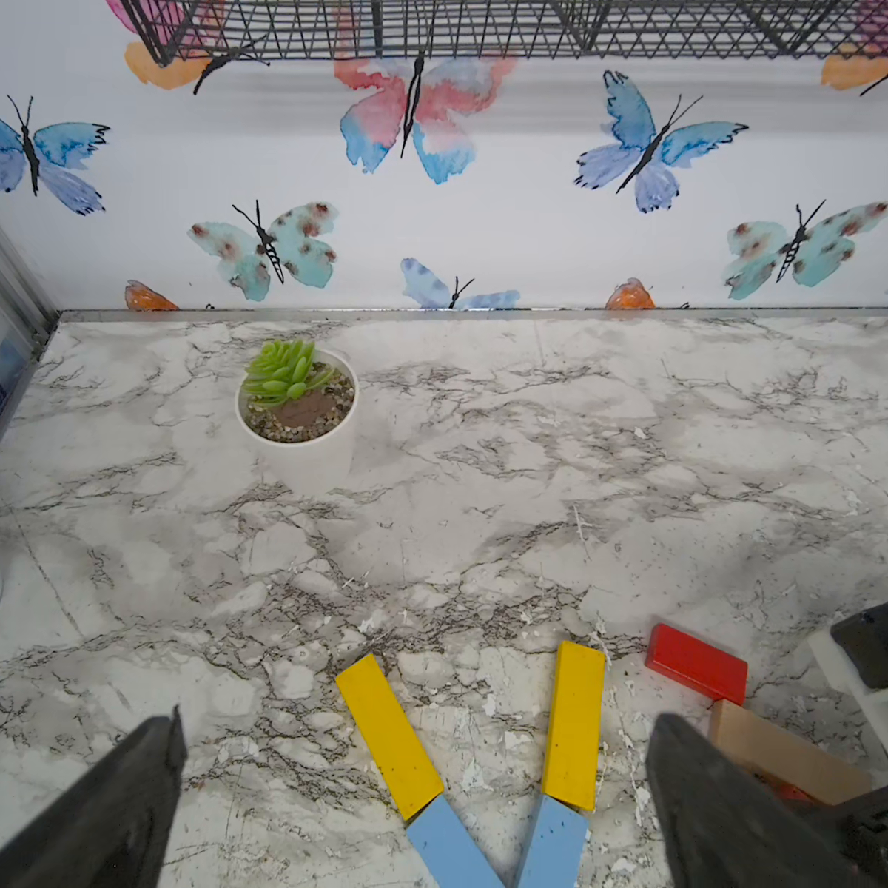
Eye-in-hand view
Next: the red bar at (690,661) or the light-blue block at (562,827), which is closer to the camera?

the light-blue block

I want to know how far the green succulent at (280,377) is from the camera.

0.352 m

In the real world, how wide is the green succulent at (280,377)?

0.054 m

